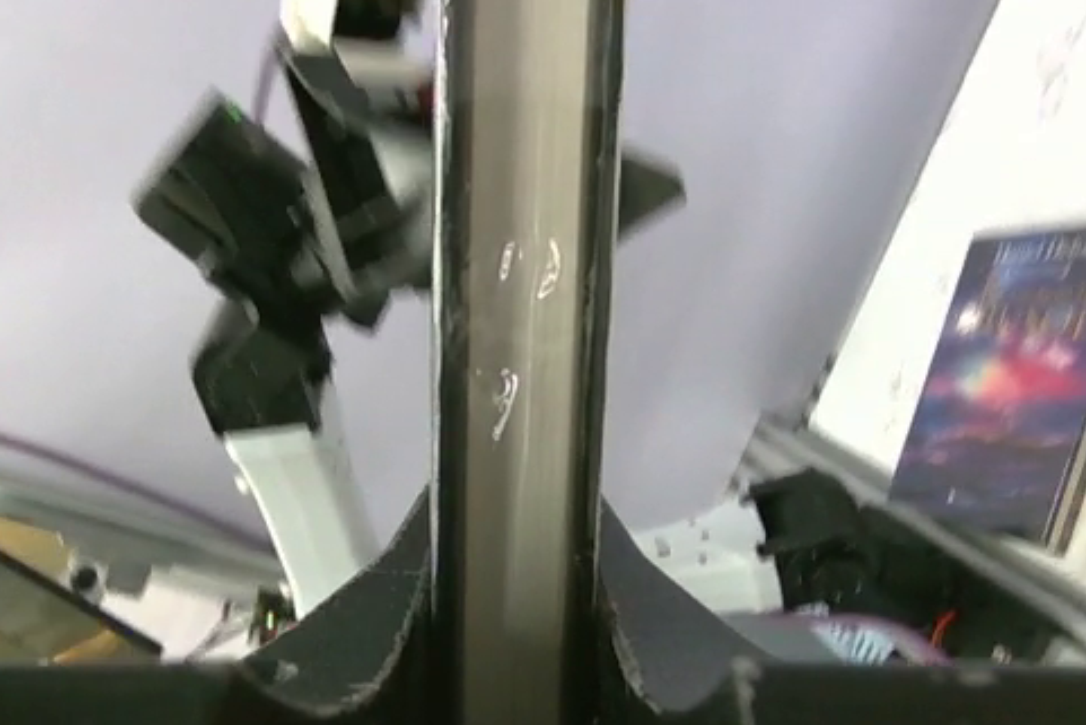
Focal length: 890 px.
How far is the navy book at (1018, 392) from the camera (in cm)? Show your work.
Real size ≈ 21.1 cm
Edges: (975, 525), (1072, 229)
Apparent size = √((1072 - 975)² + (525 - 229)²) = 311 px
Distance = focal length · real size / apparent size = 890 · 21.1 / 311 = 60.4 cm
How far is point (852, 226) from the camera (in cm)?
88.6
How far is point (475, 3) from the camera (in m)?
0.083
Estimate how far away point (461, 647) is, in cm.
9.1
